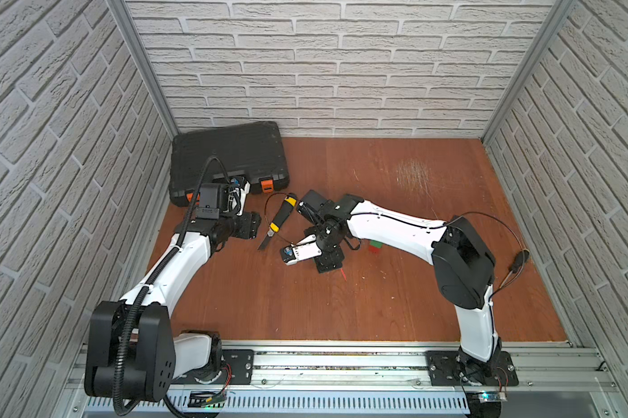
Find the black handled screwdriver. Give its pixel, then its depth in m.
(523, 254), 0.910 m
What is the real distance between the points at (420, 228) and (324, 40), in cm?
66.9
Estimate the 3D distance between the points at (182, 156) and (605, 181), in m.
1.165
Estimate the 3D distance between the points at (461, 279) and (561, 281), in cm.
62.0
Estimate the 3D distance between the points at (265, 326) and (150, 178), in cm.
63.2
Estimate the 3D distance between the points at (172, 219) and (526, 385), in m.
1.022
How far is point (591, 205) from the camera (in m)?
0.790
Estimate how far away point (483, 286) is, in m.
0.520
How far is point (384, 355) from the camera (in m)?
0.788
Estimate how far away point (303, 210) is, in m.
0.737
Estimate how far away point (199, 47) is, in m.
0.992
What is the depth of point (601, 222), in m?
0.766
